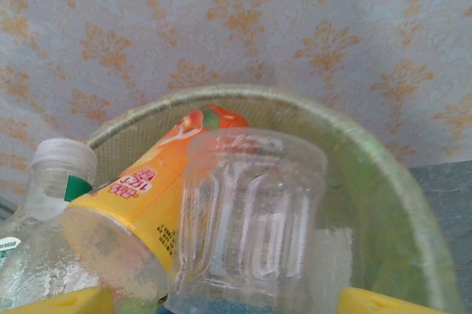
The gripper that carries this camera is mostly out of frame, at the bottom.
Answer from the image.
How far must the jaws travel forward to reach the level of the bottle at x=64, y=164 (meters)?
0.117 m
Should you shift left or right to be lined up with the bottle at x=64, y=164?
left
